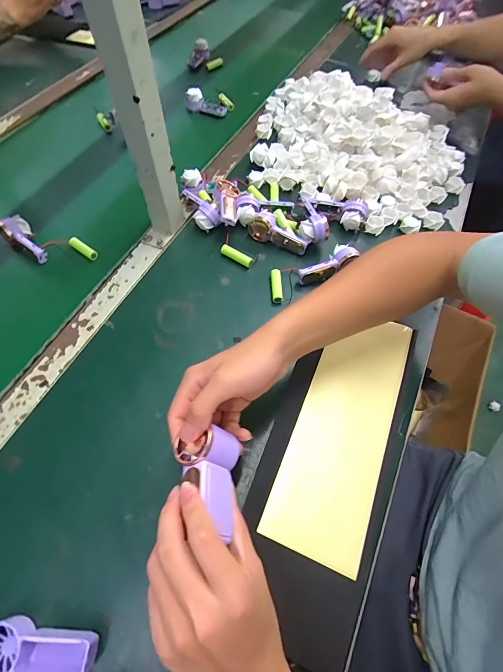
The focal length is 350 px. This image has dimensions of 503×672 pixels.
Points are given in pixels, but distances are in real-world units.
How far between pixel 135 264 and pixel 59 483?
0.300 meters

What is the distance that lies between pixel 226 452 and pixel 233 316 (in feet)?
0.690

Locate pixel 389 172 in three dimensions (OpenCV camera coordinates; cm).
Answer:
(23.0, -27.4, 58.0)

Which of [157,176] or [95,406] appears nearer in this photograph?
[95,406]

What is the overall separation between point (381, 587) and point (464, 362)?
73.0 centimetres

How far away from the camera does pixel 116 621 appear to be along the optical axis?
1.025 feet

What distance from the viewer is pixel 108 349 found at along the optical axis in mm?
435

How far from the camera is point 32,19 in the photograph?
0.818 meters

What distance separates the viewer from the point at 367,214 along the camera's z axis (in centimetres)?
55.0

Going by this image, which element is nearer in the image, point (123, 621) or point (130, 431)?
point (123, 621)

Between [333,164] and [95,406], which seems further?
[333,164]

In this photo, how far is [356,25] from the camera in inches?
41.61

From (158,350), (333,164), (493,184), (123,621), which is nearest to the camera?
(123,621)

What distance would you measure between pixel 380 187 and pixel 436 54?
547mm

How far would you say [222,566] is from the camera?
22.1 cm

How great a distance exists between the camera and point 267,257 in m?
0.520

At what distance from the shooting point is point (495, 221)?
2.724ft

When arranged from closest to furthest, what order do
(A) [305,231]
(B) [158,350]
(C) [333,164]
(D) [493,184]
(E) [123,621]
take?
(E) [123,621]
(B) [158,350]
(A) [305,231]
(C) [333,164]
(D) [493,184]

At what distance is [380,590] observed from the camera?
41.7 cm

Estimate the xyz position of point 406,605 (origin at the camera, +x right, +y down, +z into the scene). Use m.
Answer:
(0.188, 0.325, 0.419)

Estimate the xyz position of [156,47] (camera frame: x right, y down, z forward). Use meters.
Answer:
(-0.252, -0.761, 0.917)

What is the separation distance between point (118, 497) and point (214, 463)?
0.461 feet

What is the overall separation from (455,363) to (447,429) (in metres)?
0.212
